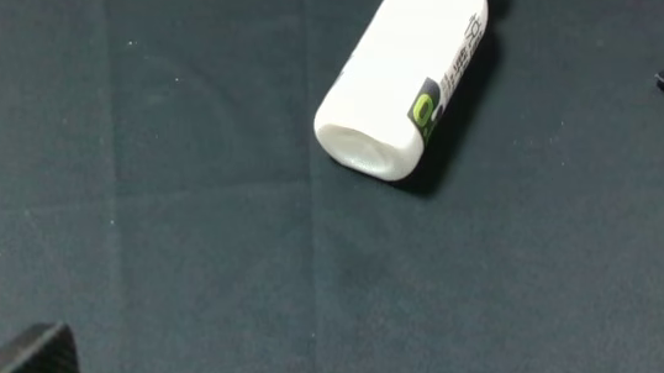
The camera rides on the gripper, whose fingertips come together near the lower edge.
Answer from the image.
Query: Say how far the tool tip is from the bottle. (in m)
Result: approx. 0.251 m
